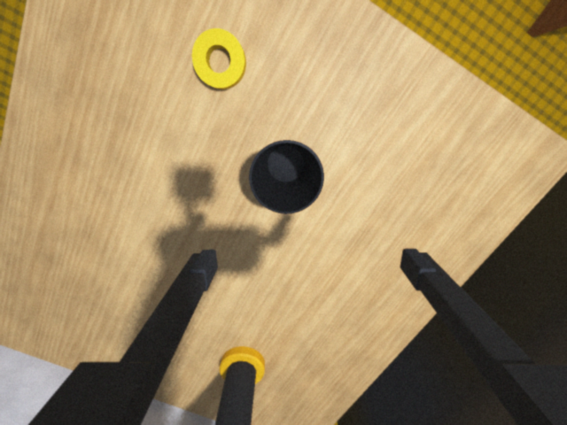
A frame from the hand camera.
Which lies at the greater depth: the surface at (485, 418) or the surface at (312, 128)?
the surface at (485, 418)
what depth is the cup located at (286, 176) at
Approximately 402 millimetres.
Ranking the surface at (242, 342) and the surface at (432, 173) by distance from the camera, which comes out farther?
The surface at (242, 342), by depth.
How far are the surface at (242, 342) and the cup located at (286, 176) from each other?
Somewhere around 344 millimetres.
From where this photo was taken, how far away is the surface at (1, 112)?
The camera is 1224 millimetres from the surface at (1, 112).
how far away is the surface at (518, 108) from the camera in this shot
Close to 373 millimetres.
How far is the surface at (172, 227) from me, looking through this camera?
Around 434 millimetres.
